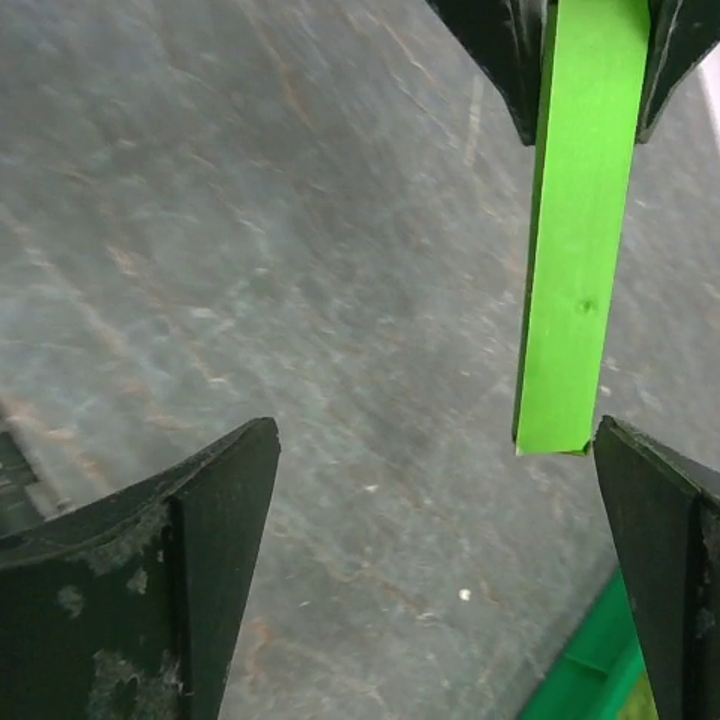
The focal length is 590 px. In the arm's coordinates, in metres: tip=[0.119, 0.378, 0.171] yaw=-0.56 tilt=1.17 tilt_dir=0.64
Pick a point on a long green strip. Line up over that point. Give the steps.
Long green strip: pixel (597, 38)
Going straight down, the gripper lands at: (214, 441)
Gap right in the image ≈ 0.011 m
Gap up in the image ≈ 0.090 m
Image right, in the arm's axes = (cos(yaw), sin(yaw)) = (cos(-0.56), sin(-0.56)) = (0.847, -0.531)
Image up, in the arm's axes = (-sin(yaw), cos(yaw)) = (0.531, 0.847)
Move = gap right × image right + gap up × image up = 0.011 × (0.847, -0.531) + 0.090 × (0.531, 0.847) = (0.057, 0.070) m
Target = tip + move = (0.119, 0.378) + (0.057, 0.070) = (0.176, 0.448) m
Distance to move = √(0.057² + 0.070²) = 0.090 m
Lined up already (within 0.02 m)? 0.090 ≥ 0.02, so no
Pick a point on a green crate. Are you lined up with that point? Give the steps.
Green crate: pixel (597, 681)
Going straight down, the gripper lands at: (214, 441)
Gap right in the image ≈ 0.235 m
Gap up in the image ≈ -0.153 m
Image right, in the arm's axes = (cos(yaw), sin(yaw)) = (cos(-0.56), sin(-0.56)) = (0.847, -0.531)
Image up, in the arm's axes = (-sin(yaw), cos(yaw)) = (0.531, 0.847)
Move = gap right × image right + gap up × image up = 0.235 × (0.847, -0.531) + (-0.153) × (0.531, 0.847) = (0.118, -0.254) m
Target = tip + move = (0.119, 0.378) + (0.118, -0.254) = (0.237, 0.124) m
Distance to move = √(0.118² + (-0.254)²) = 0.280 m
Lined up (within 0.02 m)? 0.280 ≥ 0.02, so no
